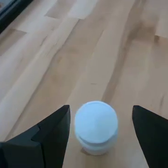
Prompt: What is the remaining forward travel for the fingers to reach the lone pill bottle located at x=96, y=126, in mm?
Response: 8 mm

